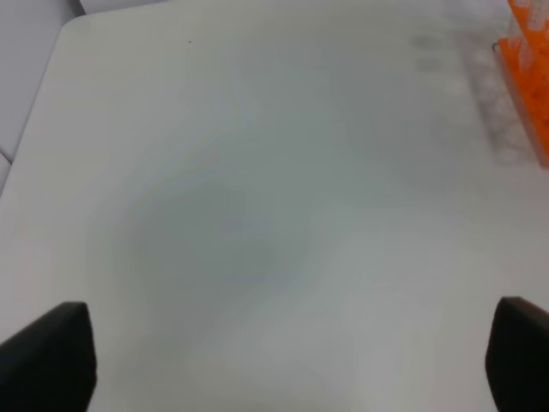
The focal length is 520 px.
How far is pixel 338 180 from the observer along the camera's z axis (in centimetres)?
47.5

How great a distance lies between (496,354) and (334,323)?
0.271 metres

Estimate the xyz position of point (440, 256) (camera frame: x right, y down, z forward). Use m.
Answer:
(0.128, 0.037, 0.416)

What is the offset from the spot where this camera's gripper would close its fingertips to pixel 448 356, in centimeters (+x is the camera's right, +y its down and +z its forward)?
(11.4, 7.2, 24.1)

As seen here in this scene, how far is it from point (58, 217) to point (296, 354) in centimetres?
25.5

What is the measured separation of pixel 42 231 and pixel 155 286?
128 mm

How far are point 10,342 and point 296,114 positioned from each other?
0.459m

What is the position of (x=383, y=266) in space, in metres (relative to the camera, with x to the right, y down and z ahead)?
(0.083, 0.045, 0.414)

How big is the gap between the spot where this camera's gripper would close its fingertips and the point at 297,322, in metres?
0.273

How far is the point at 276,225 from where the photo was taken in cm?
44.9

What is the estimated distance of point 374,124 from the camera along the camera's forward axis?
0.517 m

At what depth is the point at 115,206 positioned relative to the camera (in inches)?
18.88

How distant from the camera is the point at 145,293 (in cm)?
41.9

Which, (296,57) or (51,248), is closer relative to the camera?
(51,248)

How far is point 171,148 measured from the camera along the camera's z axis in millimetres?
521

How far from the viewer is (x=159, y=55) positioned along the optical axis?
0.624 m

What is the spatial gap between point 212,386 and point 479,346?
0.189m

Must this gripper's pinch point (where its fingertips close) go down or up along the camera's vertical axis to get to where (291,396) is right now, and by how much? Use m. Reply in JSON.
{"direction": "down", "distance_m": 0.097}

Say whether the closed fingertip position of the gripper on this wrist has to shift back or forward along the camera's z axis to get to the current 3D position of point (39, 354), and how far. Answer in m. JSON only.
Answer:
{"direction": "back", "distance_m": 0.026}

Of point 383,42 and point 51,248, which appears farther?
point 383,42

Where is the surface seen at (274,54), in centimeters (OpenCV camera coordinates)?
(-0.6, -18.0, 60.6)

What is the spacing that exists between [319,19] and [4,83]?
1.186ft

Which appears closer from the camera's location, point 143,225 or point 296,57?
point 143,225

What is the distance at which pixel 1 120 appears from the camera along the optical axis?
1.723 ft

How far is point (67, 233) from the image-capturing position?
0.464 metres
